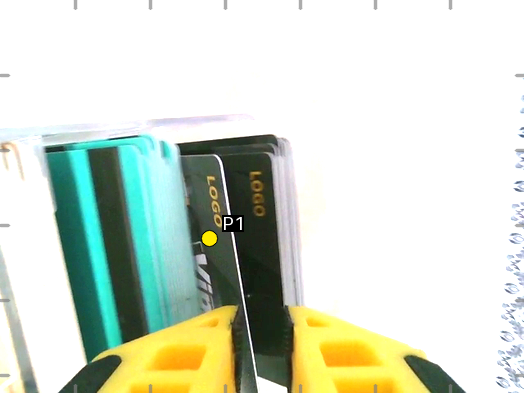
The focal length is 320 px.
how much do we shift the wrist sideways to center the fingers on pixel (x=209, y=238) left 17mm
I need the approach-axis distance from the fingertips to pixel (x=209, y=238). 18mm
